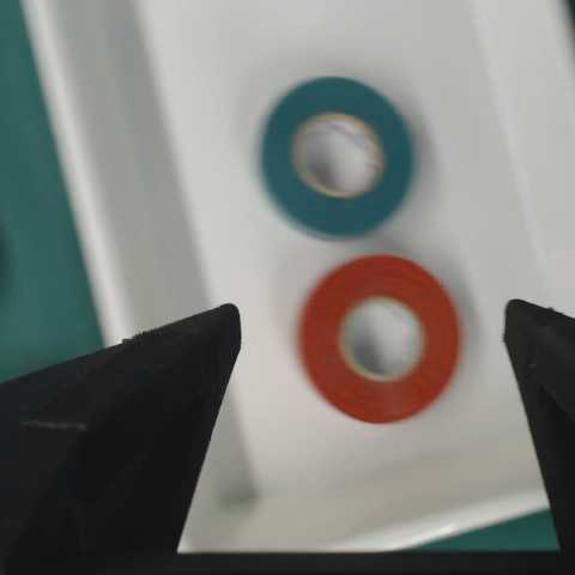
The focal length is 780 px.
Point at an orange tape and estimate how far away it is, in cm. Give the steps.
Location: (374, 276)
Opposite edges: (322, 280), (438, 396)
Size in pixels = √((438 − 322)² + (396 − 280)²) = 164 px
Actual size ≈ 7.2 cm
Depth = focal length × actual size / size in pixels = 780 × 7.2 / 164 = 34.2 cm
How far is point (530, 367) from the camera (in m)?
0.137
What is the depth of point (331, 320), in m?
0.334
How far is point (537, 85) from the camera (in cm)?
35.6
